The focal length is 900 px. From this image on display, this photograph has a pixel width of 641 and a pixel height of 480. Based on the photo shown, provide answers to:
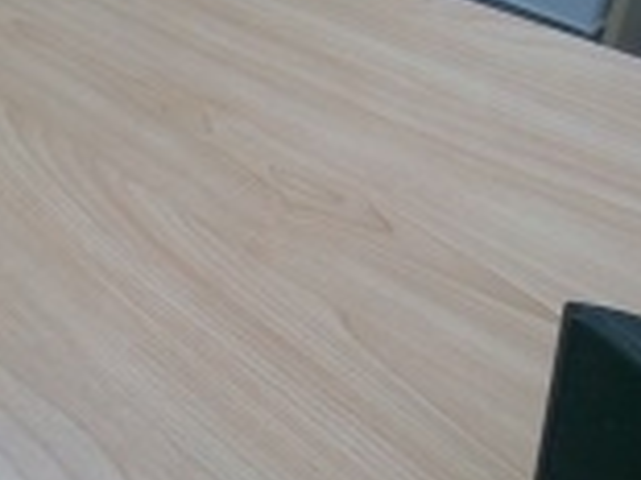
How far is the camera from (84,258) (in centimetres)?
33.6

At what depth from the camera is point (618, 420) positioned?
0.299ft

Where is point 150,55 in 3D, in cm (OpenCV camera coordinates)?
(-8.8, -9.4, 45.7)

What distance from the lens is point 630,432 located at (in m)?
0.09

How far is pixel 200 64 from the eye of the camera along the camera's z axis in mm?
452

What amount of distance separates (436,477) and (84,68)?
0.911ft

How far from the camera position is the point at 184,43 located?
1.537 feet

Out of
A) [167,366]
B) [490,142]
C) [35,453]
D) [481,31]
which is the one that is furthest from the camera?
[481,31]

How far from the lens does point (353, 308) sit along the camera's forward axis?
326 mm

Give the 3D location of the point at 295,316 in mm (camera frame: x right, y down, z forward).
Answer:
(-10, 27, 320)

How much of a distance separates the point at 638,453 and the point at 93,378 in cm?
22.8

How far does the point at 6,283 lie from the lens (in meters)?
0.32

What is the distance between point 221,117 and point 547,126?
144 mm

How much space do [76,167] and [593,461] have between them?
31.8 centimetres

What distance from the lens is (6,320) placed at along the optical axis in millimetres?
307

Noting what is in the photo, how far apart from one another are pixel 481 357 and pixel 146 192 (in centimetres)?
15.0

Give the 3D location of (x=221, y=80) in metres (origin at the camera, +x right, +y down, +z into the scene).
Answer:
(-0.050, -0.077, 0.441)

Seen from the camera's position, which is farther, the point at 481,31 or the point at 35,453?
the point at 481,31

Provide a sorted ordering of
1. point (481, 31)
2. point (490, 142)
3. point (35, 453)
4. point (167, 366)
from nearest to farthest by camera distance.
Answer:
point (35, 453) → point (167, 366) → point (490, 142) → point (481, 31)

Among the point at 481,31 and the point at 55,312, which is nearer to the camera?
the point at 55,312

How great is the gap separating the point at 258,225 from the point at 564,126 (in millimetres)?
152

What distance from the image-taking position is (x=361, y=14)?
500 millimetres
